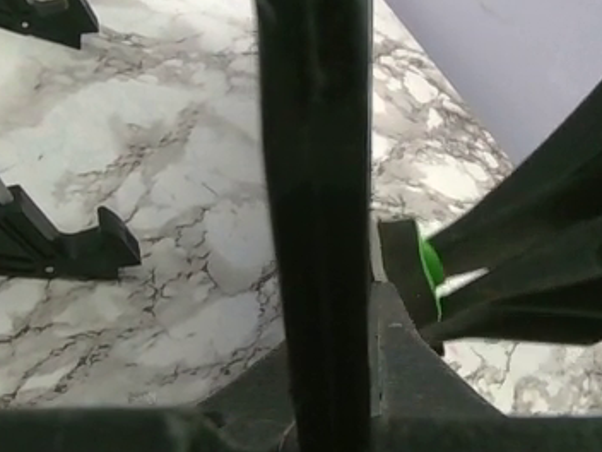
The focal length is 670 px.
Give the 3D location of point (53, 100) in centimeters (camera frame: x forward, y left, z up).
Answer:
(35.1, 12.2, 6.3)

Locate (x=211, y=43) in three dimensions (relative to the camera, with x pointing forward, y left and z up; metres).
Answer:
(0.467, 0.060, 0.125)

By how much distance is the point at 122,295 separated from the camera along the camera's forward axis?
0.996ft

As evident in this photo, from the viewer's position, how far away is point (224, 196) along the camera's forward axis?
1.249 ft

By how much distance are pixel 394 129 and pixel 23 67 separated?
11.66 inches

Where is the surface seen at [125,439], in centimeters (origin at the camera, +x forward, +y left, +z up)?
(3.5, 0.9, -1.1)

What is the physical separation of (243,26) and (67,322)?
0.980 feet

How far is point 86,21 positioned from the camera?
15.14 inches

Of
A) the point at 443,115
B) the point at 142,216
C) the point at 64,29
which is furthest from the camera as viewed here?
the point at 443,115

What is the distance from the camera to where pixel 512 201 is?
0.692 ft

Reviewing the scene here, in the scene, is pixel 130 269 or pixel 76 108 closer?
pixel 130 269

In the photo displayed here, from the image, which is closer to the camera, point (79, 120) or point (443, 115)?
point (79, 120)

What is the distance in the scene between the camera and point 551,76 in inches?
25.90

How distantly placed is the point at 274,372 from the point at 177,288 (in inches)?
9.24

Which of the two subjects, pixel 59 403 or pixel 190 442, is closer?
pixel 190 442

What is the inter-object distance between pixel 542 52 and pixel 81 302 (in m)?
0.54

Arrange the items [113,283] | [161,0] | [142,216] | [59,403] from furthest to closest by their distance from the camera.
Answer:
1. [161,0]
2. [142,216]
3. [113,283]
4. [59,403]

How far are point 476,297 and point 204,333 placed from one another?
148 millimetres

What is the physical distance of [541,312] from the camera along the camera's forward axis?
0.724 feet

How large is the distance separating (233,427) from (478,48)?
27.33 inches

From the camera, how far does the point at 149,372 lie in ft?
0.95

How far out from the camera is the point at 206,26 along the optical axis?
477mm

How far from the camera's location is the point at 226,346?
319mm
